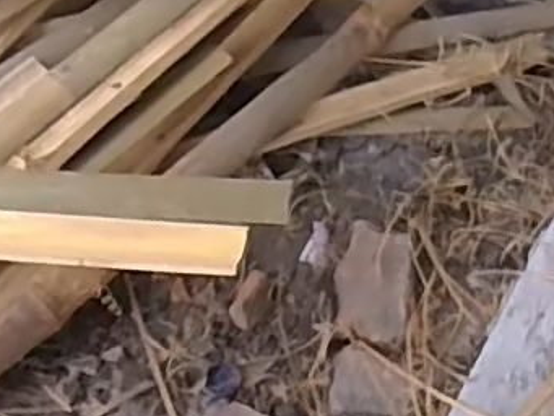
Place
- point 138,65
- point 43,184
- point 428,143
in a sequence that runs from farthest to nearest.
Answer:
point 428,143 → point 138,65 → point 43,184

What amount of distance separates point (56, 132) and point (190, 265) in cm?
26.5

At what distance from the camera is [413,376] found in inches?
29.61

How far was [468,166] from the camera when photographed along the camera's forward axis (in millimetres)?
895

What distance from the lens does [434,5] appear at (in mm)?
1036

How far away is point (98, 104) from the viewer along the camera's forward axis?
31.33 inches

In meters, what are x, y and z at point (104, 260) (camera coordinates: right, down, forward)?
(-0.109, 0.033, 0.601)

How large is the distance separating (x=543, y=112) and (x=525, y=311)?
10.34 inches

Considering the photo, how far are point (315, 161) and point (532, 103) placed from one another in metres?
0.23

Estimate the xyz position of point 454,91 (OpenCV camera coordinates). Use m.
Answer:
(0.182, -0.120, 0.921)

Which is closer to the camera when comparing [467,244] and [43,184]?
[43,184]

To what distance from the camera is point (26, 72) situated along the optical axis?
0.81 meters

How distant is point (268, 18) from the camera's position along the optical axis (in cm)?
89.7

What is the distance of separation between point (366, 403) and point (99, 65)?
0.37 meters

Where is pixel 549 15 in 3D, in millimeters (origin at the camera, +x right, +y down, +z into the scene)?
(311, -220, 1005)

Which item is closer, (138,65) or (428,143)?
(138,65)

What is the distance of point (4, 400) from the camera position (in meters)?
0.78

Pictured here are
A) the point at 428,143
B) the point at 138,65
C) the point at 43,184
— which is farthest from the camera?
the point at 428,143

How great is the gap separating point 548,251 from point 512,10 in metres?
0.37

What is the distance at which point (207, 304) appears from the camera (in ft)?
2.74

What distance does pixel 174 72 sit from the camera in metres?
0.82

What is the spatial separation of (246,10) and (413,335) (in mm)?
335
